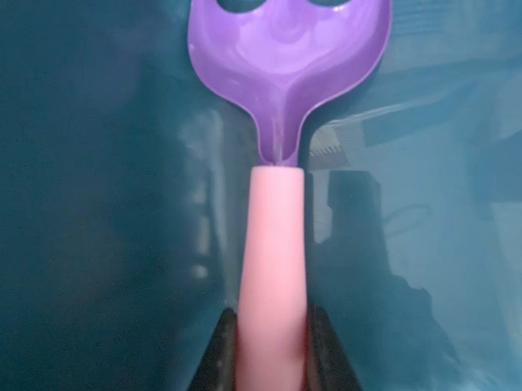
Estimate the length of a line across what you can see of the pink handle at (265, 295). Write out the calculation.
Physical span ≈ 1.9 cm
Opposite edges: (240, 295), (306, 296)
Span in the image = √((306 - 240)² + (296 - 295)²) = 66 px
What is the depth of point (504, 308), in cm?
8.9
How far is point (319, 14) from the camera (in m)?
0.093
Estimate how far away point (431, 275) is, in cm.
9.3
